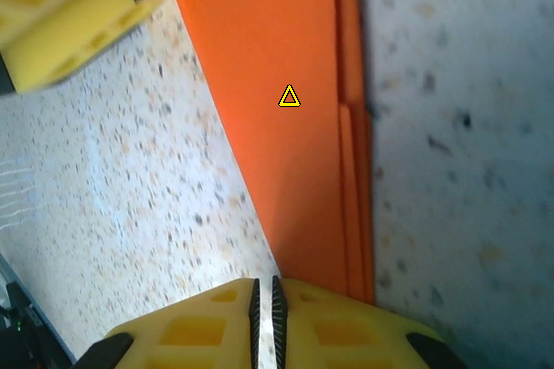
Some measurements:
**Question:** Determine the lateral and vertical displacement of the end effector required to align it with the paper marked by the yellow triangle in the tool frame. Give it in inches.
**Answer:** 0.2 inches to the right / 2.0 inches up

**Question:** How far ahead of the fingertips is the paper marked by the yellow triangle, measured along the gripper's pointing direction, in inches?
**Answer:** 0.2 inches

